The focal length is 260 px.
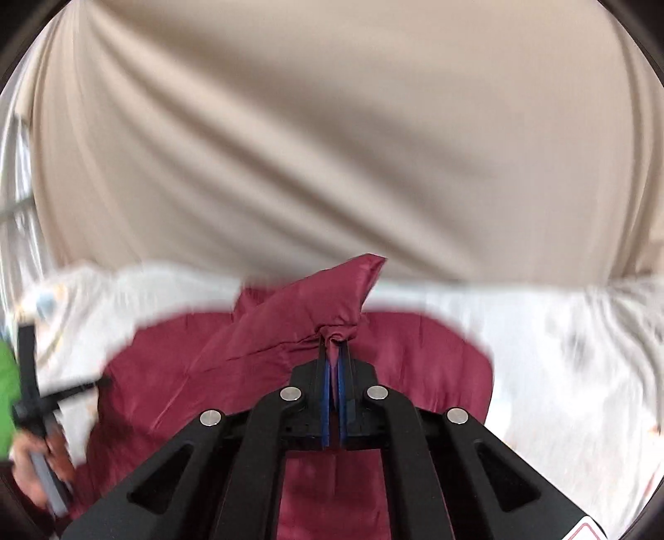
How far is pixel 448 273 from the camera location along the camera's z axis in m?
0.326

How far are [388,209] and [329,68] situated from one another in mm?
159

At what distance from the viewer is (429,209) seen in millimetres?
255

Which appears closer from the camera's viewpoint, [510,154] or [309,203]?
[510,154]

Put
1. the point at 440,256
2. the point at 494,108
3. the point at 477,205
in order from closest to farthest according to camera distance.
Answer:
the point at 494,108 < the point at 477,205 < the point at 440,256

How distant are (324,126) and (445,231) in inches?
6.97

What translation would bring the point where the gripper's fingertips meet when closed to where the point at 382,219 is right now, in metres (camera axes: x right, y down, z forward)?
(0.056, -0.101, 0.143)

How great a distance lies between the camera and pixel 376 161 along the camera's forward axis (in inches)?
9.04

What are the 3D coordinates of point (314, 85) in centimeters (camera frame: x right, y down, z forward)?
(-1.5, -17.9, 19.0)

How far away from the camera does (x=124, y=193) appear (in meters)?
0.328

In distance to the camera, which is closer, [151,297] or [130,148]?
[130,148]

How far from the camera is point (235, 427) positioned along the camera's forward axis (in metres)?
0.063

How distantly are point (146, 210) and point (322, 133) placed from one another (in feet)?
1.091

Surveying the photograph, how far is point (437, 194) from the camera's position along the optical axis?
0.240 metres

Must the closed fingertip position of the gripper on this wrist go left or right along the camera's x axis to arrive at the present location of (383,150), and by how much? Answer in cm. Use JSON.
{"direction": "right", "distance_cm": 5.0}

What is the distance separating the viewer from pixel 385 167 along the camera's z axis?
232mm

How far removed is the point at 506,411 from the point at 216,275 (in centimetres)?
47.1

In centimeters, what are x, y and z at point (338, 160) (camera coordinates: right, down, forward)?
(0.9, -11.6, 23.6)

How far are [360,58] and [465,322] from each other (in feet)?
1.063

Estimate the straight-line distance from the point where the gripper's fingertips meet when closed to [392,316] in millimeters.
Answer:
175

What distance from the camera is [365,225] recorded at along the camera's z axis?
286 mm

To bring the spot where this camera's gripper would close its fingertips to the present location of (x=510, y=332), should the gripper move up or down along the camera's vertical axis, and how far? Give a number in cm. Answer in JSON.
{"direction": "down", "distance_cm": 3.6}

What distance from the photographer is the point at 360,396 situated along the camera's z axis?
76mm

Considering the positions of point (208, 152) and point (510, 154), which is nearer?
point (510, 154)

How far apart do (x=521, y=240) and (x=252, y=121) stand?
0.340 meters

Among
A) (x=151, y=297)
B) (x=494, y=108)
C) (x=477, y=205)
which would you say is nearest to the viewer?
(x=494, y=108)

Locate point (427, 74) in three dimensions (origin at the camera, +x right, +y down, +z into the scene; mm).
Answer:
(87, -180, 161)
